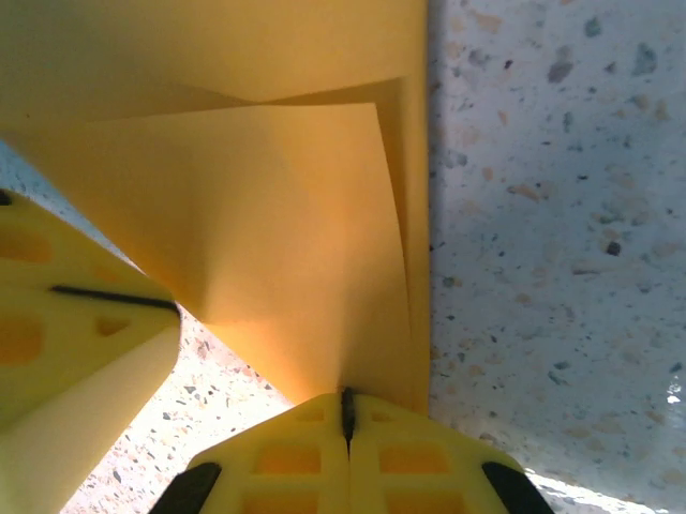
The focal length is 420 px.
### Distance of the spot at pixel [50, 290] from the lens? Tell me briefly.
I'd estimate 2.6 inches.

### Report the depth value at the spot at pixel [346, 218]. Tell me briefly.
3.0 inches or so.

### depth of the spot at pixel [393, 365]
Tell me briefly.
3.3 inches or so.

### From the camera, how far is the spot at pixel [274, 371]? Tell me briefly.
3.8 inches.

### I'd like the distance from the camera to the spot at pixel [431, 422]. Tell me briefly.
Estimated at 3.0 inches.

### Going by depth from the camera, is the spot at pixel [626, 402] the nearer one relative to the spot at pixel [30, 106]? (Y/N)
Y.

### dist the spot at pixel [431, 422] to the spot at pixel [50, 290]? Tell me briefly.
Close to 2.7 inches.

